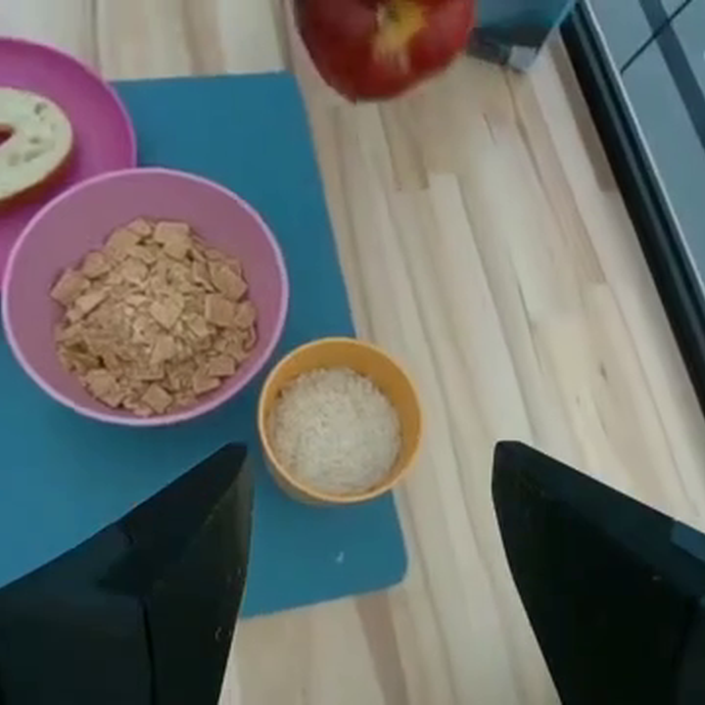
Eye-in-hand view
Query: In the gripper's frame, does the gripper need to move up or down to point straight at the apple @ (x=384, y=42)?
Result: Up.
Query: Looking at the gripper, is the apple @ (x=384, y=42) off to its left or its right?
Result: Right.
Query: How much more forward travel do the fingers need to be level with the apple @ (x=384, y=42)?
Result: About 18.5 cm.
